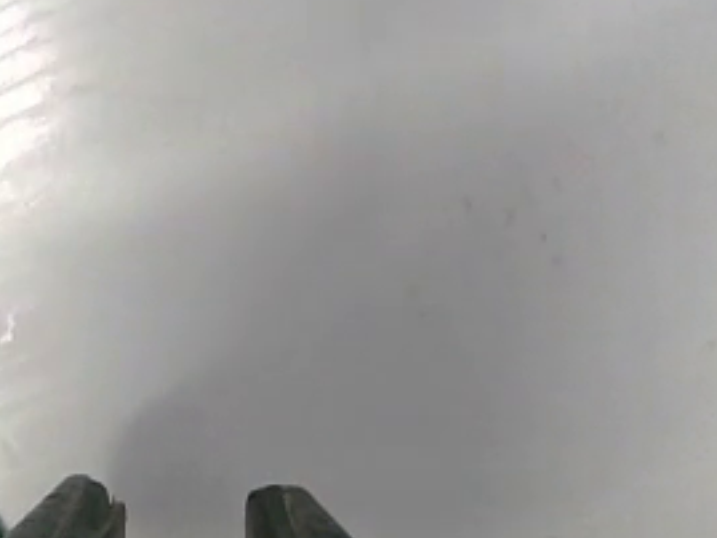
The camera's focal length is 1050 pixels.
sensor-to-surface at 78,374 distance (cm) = 15.3
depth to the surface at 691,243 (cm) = 17.1
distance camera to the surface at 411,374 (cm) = 16.4
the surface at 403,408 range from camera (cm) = 16.5
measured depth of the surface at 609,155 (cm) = 16.5
